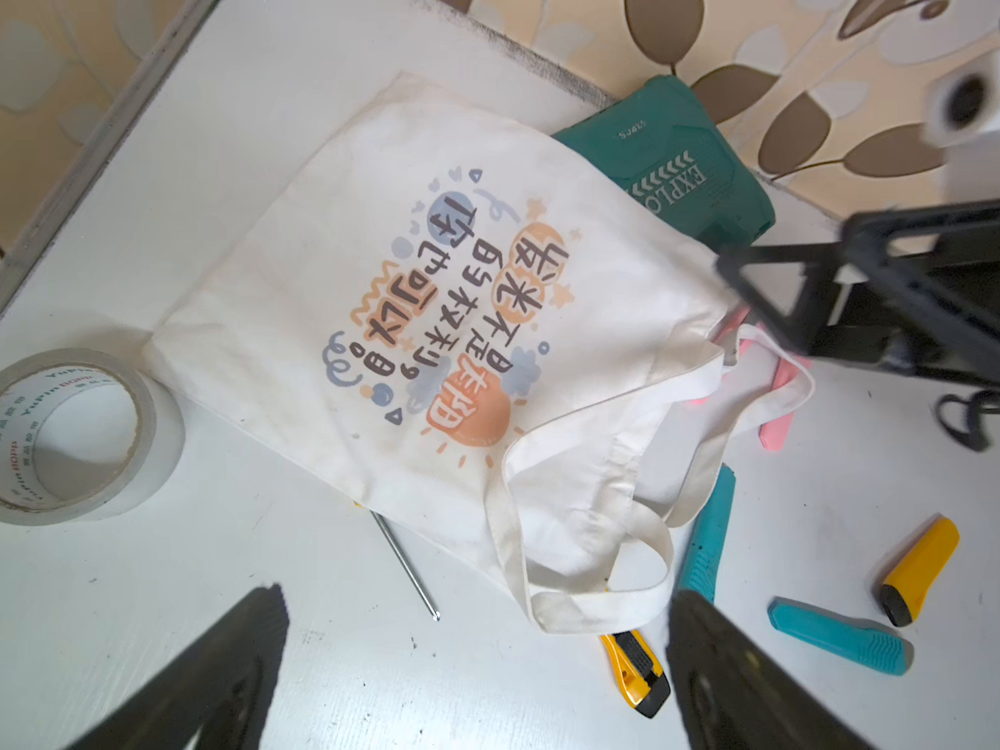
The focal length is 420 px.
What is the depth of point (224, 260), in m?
0.33
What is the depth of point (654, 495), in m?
0.38
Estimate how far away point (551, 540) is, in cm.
33.2
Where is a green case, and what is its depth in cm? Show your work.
Pixel: (654, 142)
Endpoints: (613, 105), (769, 226)
Apparent size = sqrt((769 - 613)^2 + (226 - 105)^2) = 197 px
Real size ≈ 19.7 cm
Depth = focal length * real size / apparent size = 420 * 19.7 / 197 = 42.0 cm
